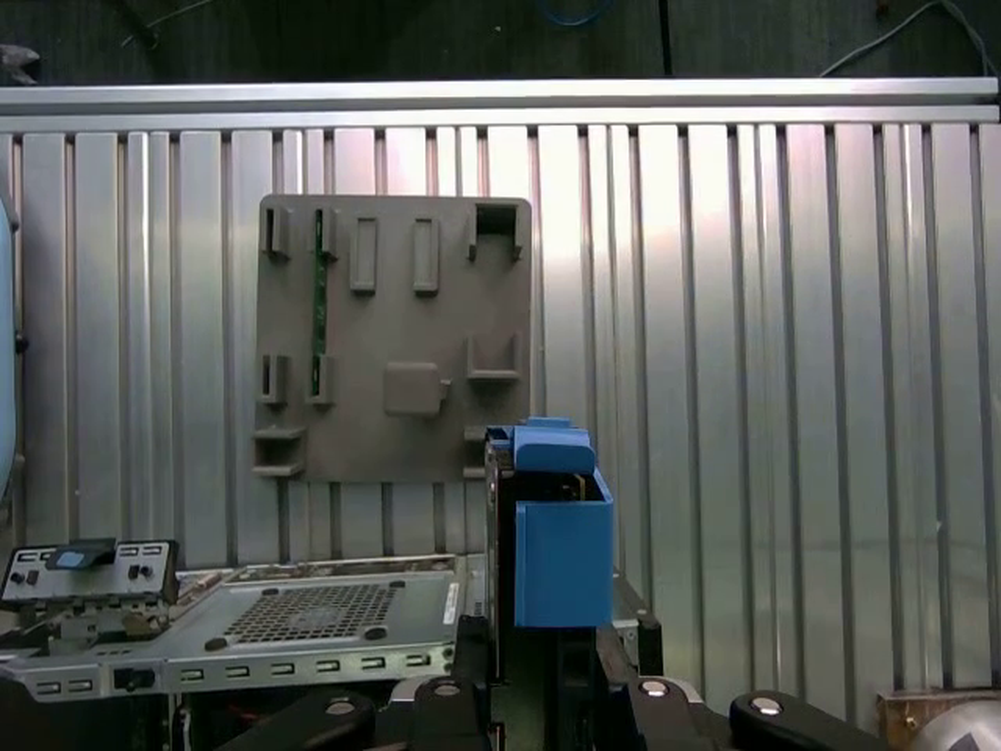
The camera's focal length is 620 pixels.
the grey power box width, estimated:
8 in.
the grey power box camera distance:
18 in.
